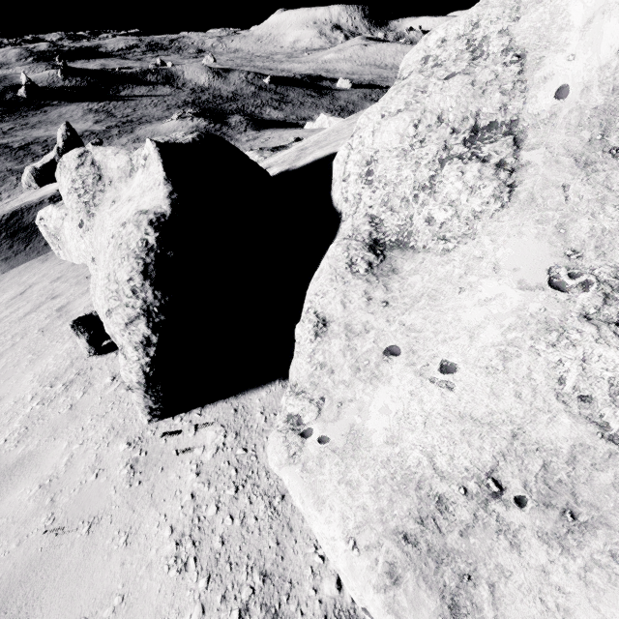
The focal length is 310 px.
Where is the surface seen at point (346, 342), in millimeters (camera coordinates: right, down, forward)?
(232, 208, 1927)

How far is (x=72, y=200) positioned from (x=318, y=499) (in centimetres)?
368

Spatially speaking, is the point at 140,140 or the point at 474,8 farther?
the point at 140,140

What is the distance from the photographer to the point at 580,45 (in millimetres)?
1697

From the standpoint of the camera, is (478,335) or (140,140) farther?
(140,140)

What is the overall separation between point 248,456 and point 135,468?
3.30ft

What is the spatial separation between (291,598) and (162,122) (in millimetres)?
65028

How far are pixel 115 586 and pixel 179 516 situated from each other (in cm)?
44

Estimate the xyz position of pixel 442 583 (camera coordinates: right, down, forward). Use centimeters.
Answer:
(50, 103, 116)

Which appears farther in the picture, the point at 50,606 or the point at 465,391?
the point at 50,606

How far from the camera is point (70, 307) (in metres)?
7.19

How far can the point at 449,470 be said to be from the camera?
1339 mm

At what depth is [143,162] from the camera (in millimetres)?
2752

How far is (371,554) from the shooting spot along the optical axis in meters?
1.24

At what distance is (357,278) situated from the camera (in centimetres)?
215

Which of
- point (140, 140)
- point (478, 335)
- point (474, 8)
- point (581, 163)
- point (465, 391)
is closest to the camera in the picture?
point (465, 391)

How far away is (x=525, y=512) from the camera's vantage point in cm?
122

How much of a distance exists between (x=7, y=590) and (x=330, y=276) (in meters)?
2.96

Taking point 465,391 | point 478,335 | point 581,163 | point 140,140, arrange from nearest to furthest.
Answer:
point 465,391 → point 478,335 → point 581,163 → point 140,140

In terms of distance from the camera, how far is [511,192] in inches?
72.0

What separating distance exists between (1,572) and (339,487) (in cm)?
255

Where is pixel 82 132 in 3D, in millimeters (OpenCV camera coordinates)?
(-34328, -26862, 46844)

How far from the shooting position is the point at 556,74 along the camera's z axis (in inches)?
69.9
